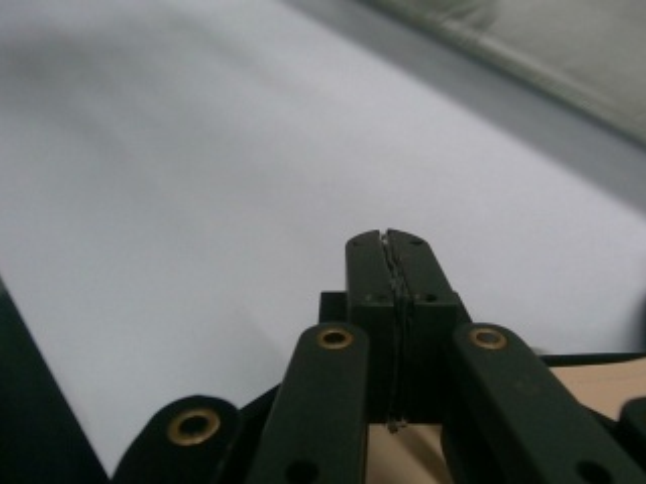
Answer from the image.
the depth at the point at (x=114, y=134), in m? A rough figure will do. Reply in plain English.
0.24 metres or so.
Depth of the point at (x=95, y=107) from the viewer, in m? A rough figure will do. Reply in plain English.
0.25 metres, roughly.
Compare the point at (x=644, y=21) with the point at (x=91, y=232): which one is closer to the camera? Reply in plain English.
Closer: the point at (x=91, y=232)
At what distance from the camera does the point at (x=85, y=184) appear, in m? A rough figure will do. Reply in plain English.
I'd estimate 0.21 metres.
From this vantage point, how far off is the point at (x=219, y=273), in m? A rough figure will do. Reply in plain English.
The camera is 0.18 metres from the point at (x=219, y=273).
